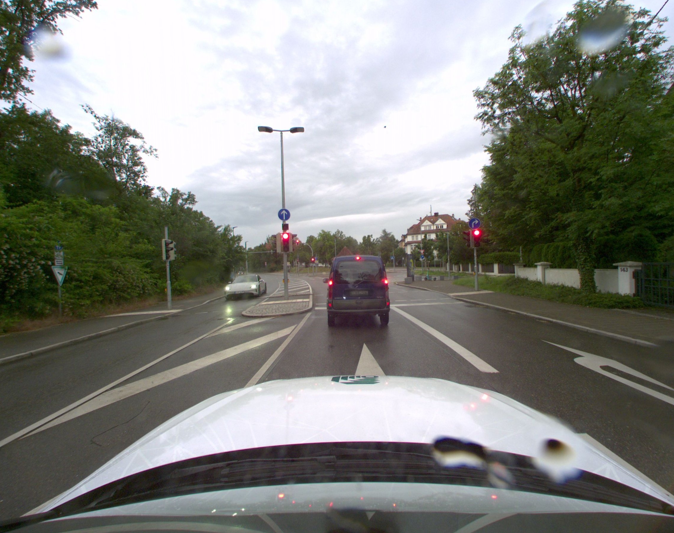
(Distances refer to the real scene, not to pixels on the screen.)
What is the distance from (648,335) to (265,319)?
29.3 feet

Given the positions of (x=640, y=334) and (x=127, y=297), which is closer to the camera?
(x=640, y=334)

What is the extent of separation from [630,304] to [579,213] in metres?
3.05

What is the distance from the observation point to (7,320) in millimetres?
9567

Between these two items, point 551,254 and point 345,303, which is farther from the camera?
point 551,254

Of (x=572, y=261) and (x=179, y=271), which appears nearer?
(x=572, y=261)

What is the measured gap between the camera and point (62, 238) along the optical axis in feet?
36.0

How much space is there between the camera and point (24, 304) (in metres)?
10.6

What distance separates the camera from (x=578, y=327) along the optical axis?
20.5 ft

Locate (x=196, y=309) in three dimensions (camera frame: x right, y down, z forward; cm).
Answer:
(-631, 190, 1334)

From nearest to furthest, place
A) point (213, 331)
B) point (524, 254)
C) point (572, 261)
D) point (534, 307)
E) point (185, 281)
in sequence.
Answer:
point (213, 331) → point (534, 307) → point (572, 261) → point (524, 254) → point (185, 281)

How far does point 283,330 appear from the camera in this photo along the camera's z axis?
7244 mm

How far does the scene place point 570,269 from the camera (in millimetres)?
10489

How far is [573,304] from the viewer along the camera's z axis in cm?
875

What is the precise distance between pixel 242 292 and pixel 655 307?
16.9 meters

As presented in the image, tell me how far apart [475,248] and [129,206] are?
126ft

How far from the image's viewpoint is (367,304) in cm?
711

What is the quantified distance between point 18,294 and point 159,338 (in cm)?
714

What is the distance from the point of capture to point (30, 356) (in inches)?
254

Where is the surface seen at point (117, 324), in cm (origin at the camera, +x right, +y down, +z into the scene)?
(-700, 184, 963)

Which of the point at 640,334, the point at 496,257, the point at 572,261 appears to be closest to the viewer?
the point at 640,334

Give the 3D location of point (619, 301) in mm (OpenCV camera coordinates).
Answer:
(8054, 984, 7800)

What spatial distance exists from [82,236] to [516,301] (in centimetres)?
1821
